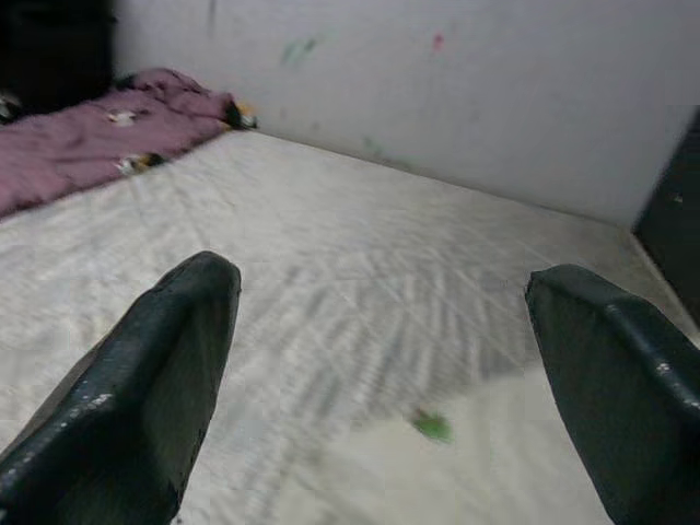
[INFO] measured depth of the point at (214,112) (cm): 143
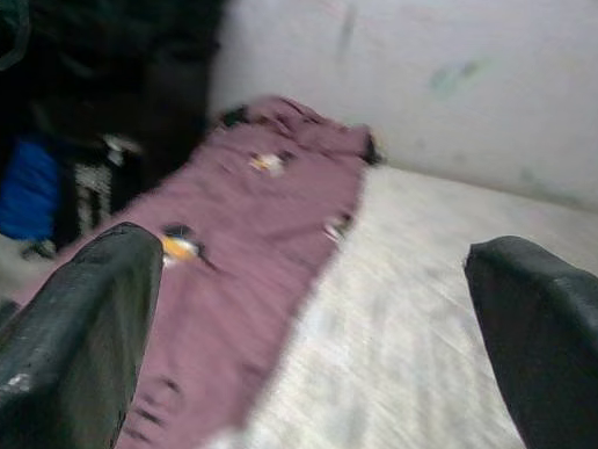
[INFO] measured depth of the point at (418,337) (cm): 72
